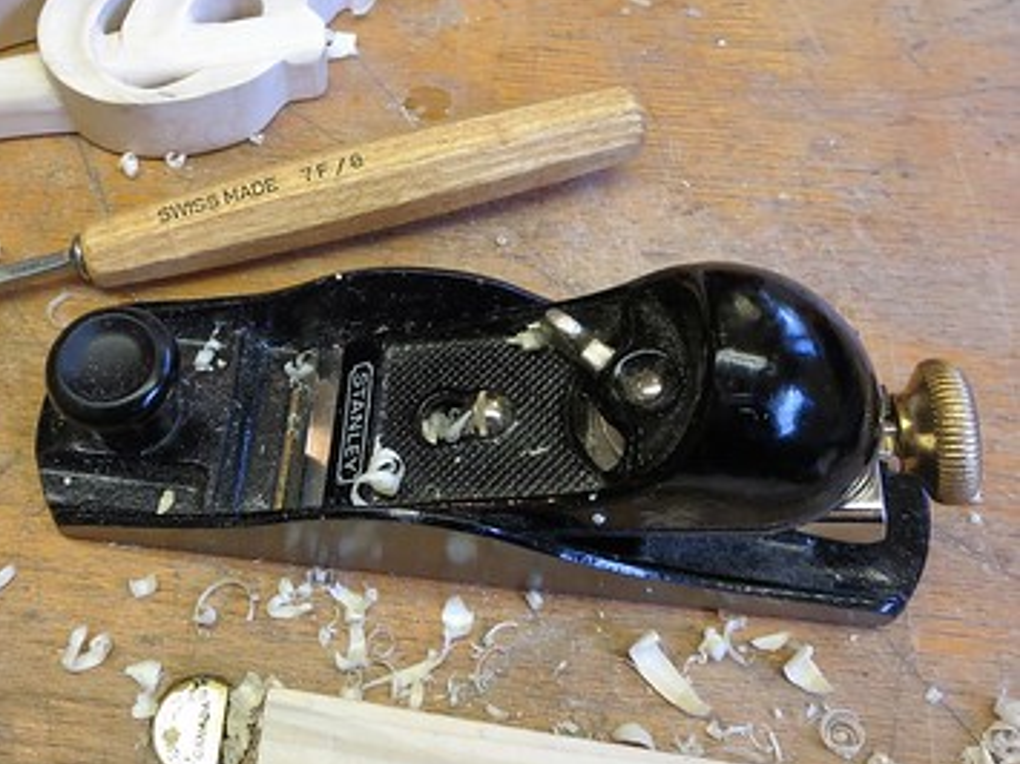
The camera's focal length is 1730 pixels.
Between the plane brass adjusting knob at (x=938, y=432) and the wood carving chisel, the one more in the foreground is the plane brass adjusting knob.
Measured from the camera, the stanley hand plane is 0.327 metres away.
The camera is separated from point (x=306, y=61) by 0.386 metres.
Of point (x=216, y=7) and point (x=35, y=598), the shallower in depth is point (x=35, y=598).
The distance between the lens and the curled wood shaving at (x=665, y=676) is 0.323 metres.
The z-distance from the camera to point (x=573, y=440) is 0.322 metres.
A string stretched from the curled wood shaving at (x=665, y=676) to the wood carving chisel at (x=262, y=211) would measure 0.123 metres.
